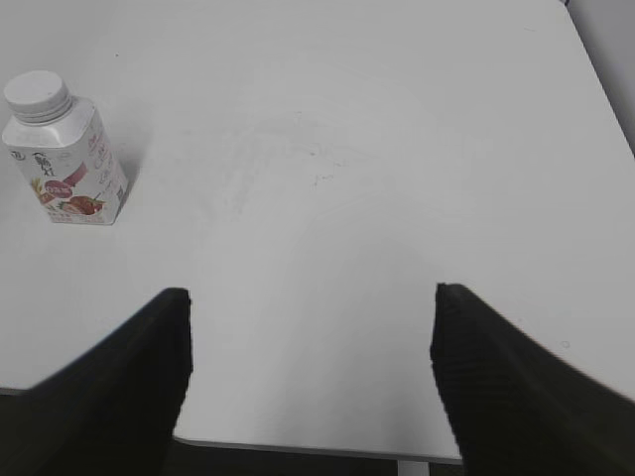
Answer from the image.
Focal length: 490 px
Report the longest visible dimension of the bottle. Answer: Around 5.1 in.
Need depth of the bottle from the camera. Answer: Around 14.2 in.
